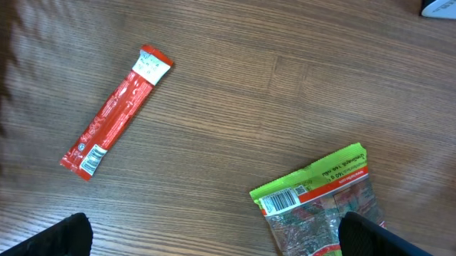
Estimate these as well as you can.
> how far left-right is the red-and-white packet located at (82, 158) relative to the hand
Measure in inches. Return JSON. Use signs: + is right.
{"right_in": -5.4}
> Moving forward 10 inches along where it's aimed, does the hand stay short of the red-and-white packet located at (82, 158)? Return JSON.
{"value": false}
